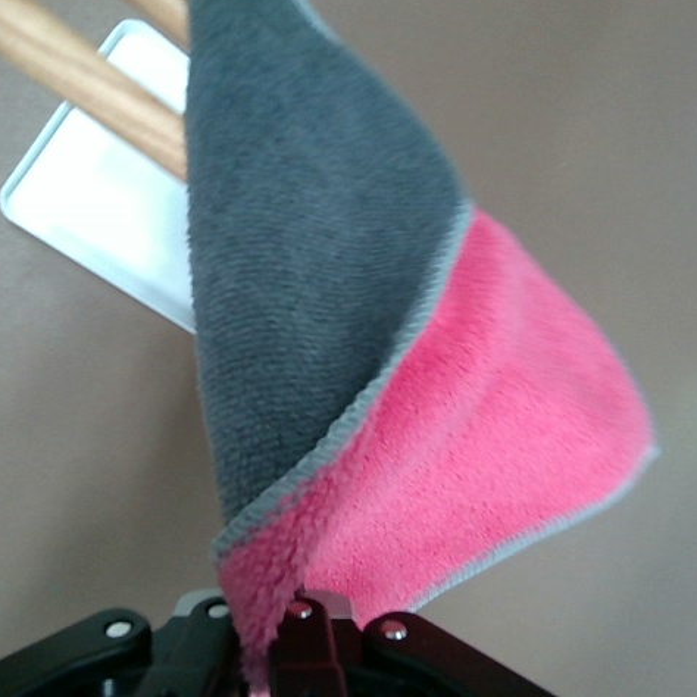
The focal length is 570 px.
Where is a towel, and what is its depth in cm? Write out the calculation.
Pixel: (421, 419)
Edges: (189, 65), (465, 576)
Apparent size = sqrt((465 - 189)**2 + (576 - 65)**2) = 581 px
Actual size ~ 17.5 cm
Depth = focal length * actual size / apparent size = 570 * 17.5 / 581 = 17.2 cm
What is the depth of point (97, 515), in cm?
26.7
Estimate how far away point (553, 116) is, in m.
0.336
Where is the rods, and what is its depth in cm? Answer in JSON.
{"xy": [75, 74], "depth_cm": 13.0}
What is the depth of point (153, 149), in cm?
14.1
